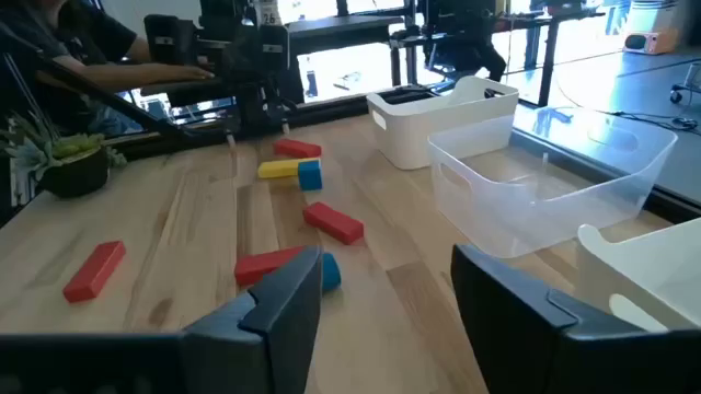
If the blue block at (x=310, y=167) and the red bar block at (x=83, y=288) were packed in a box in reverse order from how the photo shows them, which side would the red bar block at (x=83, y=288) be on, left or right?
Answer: Right.
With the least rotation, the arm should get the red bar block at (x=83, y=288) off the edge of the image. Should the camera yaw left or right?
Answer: Right.
